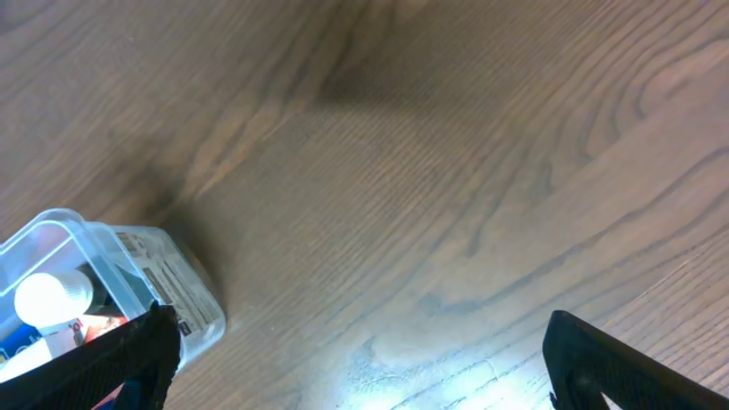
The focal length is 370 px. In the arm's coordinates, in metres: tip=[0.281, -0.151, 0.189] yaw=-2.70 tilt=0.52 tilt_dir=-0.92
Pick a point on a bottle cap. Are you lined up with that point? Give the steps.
Bottle cap: pixel (48, 298)
Going straight down, the gripper lands at: (392, 267)
Offset right in the image ≈ -0.182 m
Offset up in the image ≈ -0.010 m
Image right, in the arm's axes = (cos(yaw), sin(yaw)) = (cos(-2.70), sin(-2.70)) = (-0.904, -0.427)
Image up, in the arm's axes = (-sin(yaw), cos(yaw)) = (0.427, -0.904)
Move = offset right × image right + offset up × image up = -0.182 × (-0.904, -0.427) + (-0.010) × (0.427, -0.904) = (0.160, 0.087) m
Target = tip + move = (0.281, -0.151) + (0.160, 0.087) = (0.441, -0.064) m
Length of the move = √(0.160² + 0.087²) = 0.182 m
Lined up (within 0.02 m)? 0.182 ≥ 0.02, so no
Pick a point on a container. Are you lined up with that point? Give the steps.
Container: pixel (171, 273)
Going straight down, the gripper lands at: (392, 267)
Offset right in the image ≈ -0.160 m
Offset up in the image ≈ -0.004 m
Image right, in the arm's axes = (cos(yaw), sin(yaw)) = (cos(-2.70), sin(-2.70)) = (-0.904, -0.427)
Image up, in the arm's axes = (-sin(yaw), cos(yaw)) = (0.427, -0.904)
Move = offset right × image right + offset up × image up = -0.160 × (-0.904, -0.427) + (-0.004) × (0.427, -0.904) = (0.143, 0.072) m
Target = tip + move = (0.281, -0.151) + (0.143, 0.072) = (0.424, -0.079) m
Length of the move = √(0.143² + 0.072²) = 0.160 m
Lined up (within 0.02 m)? 0.160 ≥ 0.02, so no
